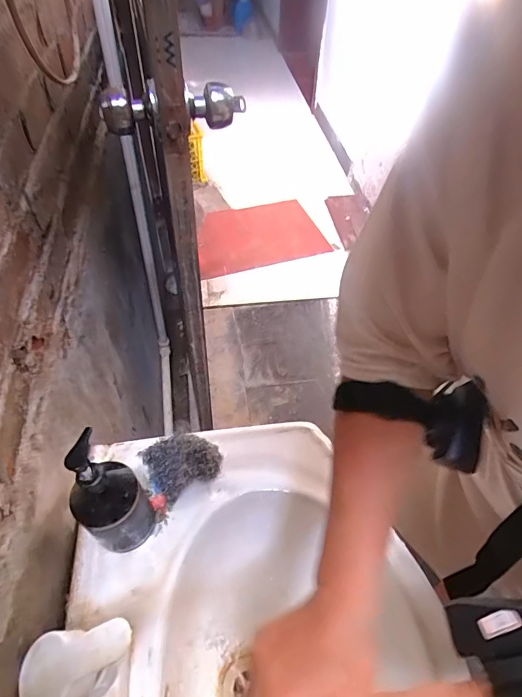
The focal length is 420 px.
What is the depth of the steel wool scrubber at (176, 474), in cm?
54.8
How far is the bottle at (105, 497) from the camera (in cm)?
44.7
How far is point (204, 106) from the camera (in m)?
0.51
